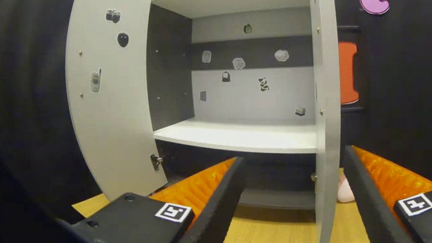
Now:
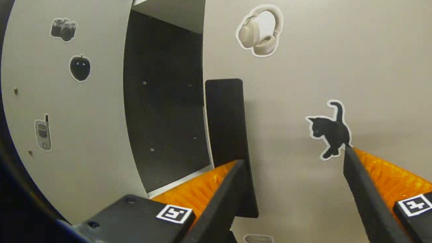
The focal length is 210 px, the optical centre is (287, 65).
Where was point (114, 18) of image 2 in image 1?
[141, 8]
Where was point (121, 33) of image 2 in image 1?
[145, 18]
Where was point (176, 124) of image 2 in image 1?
[175, 84]
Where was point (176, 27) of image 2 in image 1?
[176, 14]
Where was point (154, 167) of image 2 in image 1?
[159, 114]
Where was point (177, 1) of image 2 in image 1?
out of view
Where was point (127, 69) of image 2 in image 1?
[147, 42]
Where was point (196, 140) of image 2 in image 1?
[188, 98]
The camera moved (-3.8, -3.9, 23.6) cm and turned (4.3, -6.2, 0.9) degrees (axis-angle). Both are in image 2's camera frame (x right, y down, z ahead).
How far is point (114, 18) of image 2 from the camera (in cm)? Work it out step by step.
In image 1: (141, 8)
Lens distortion: too large to triangulate
Depth: about 28.2 cm
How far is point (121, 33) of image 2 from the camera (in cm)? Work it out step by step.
In image 1: (145, 18)
Lens distortion: too large to triangulate
Depth: about 30.4 cm
